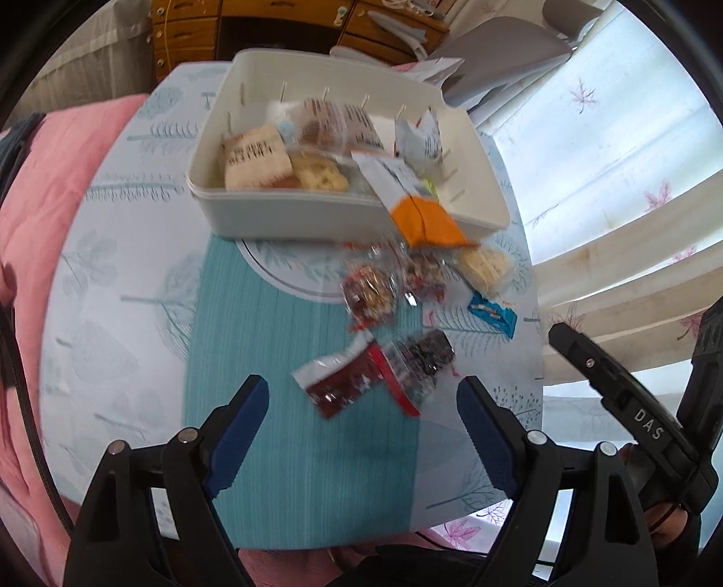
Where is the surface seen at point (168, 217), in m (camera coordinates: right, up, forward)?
(-0.188, 0.087, 0.217)

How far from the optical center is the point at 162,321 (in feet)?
0.646

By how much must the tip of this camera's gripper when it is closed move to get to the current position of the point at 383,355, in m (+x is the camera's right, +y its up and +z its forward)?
(0.021, -0.010, 0.118)

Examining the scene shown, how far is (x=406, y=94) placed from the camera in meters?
0.306

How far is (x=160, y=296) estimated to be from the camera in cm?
20.0

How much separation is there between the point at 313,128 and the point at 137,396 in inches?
10.87

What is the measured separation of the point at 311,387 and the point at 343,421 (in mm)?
42

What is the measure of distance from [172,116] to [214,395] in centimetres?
35.1

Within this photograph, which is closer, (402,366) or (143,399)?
(143,399)

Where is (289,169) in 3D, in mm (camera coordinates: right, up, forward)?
(-55, 106, 194)

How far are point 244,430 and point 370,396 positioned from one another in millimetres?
171

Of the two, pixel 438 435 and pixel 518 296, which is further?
pixel 518 296

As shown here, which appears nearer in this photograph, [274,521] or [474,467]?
[274,521]

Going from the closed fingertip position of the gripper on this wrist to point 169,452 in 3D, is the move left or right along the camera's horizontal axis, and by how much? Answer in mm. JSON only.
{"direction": "left", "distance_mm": 55}

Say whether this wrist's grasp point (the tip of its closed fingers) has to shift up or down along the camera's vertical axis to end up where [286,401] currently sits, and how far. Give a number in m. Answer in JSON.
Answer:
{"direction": "down", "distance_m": 0.045}

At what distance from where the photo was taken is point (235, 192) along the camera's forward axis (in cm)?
16.4

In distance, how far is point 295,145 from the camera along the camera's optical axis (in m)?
0.202

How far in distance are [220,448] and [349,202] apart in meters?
0.180

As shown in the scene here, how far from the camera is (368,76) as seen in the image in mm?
274

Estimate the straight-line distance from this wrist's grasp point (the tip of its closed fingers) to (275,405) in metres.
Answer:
0.121

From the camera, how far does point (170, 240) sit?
214mm

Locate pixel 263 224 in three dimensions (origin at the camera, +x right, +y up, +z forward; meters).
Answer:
(-0.081, 0.069, 0.217)

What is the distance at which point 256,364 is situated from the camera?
0.717 ft

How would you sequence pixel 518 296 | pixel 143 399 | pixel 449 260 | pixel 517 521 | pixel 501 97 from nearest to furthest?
pixel 517 521 < pixel 143 399 < pixel 449 260 < pixel 518 296 < pixel 501 97

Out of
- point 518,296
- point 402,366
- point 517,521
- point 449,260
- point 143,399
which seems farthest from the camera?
point 518,296

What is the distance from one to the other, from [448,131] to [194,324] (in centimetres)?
39.7

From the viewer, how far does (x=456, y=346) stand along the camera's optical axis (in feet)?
0.960
